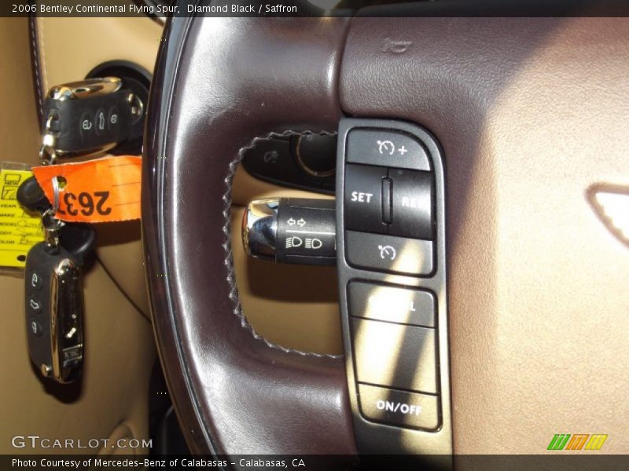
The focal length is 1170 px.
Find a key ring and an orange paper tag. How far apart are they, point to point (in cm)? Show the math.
Key ring: at (51, 218), depth: about 61.8 cm
Orange paper tag: at (95, 188), depth: about 58.7 cm
Gap in the image plane: about 3.3 cm
Depth gap = 61.8 - 58.7 = 3.1 cm
Total distance = sqrt(gap in the image plane^2 + depth gap^2) = sqrt(3.3^2 + 3.1^2) = 4.5 cm
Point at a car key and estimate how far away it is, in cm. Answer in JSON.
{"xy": [55, 290], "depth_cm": 60.5}
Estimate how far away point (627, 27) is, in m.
0.48
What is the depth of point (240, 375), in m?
0.54
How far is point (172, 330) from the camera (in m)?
0.53
